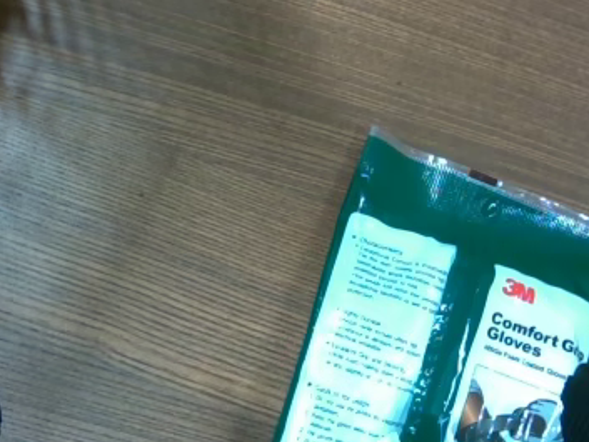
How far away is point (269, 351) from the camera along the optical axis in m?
0.244

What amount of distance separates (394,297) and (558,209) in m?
0.106

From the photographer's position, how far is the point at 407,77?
28.1cm

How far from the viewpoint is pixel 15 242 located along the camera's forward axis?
0.236m

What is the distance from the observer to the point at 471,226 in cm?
26.1

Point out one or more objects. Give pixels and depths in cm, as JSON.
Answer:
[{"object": "green glove pack", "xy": [464, 357], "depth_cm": 24.0}]

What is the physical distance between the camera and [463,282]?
0.805 ft

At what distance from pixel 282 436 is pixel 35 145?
0.555ft

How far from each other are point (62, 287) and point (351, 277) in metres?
0.127

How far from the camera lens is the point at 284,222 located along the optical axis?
10.09 inches

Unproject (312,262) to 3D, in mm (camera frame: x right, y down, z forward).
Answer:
(8, 19, 255)

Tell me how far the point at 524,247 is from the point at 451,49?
0.111 metres

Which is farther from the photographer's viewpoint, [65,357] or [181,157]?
[181,157]

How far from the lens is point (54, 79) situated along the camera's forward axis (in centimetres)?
25.3

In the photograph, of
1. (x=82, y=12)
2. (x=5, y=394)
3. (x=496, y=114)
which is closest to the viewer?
(x=5, y=394)

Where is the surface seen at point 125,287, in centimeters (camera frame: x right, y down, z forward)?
(-7.5, 3.0, 23.9)

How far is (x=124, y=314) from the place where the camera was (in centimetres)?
23.7

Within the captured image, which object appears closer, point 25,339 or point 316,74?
point 25,339
